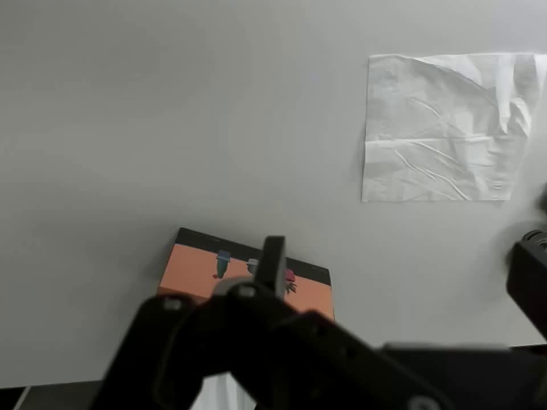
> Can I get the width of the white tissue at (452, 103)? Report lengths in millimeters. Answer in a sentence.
The white tissue at (452, 103) has a width of 216 millimetres.
